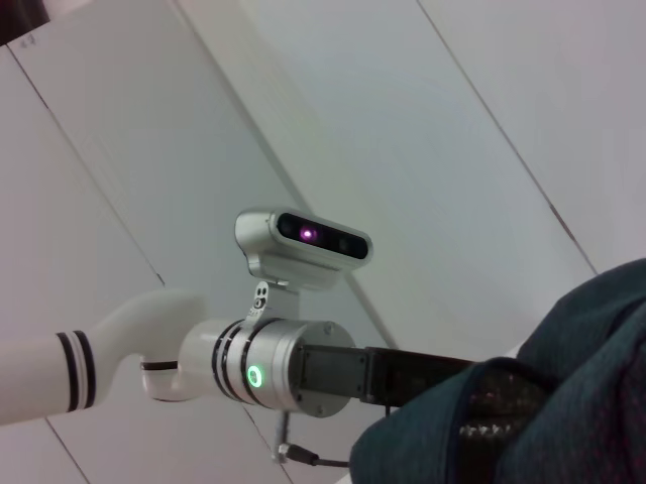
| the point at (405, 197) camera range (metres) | 0.924 |
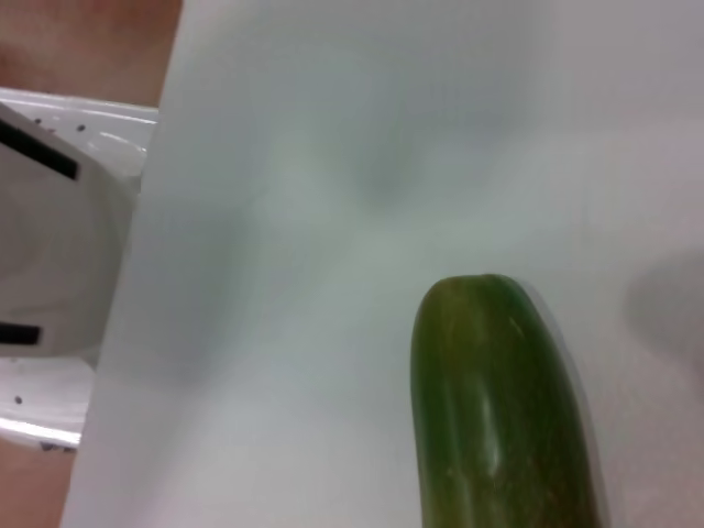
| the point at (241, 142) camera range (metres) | 0.222 |
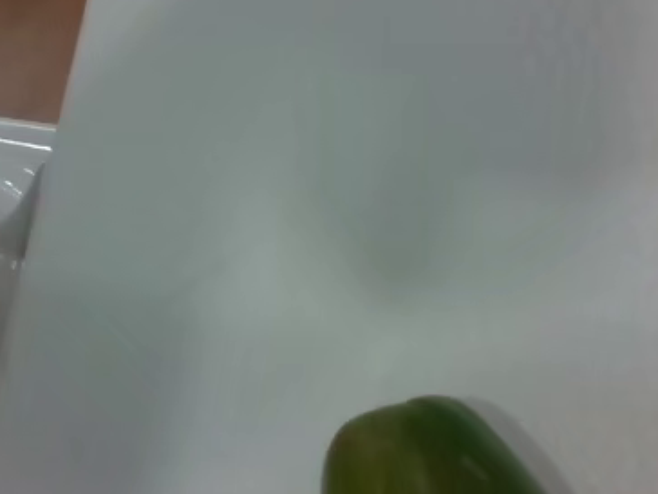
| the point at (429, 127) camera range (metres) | 0.231 |
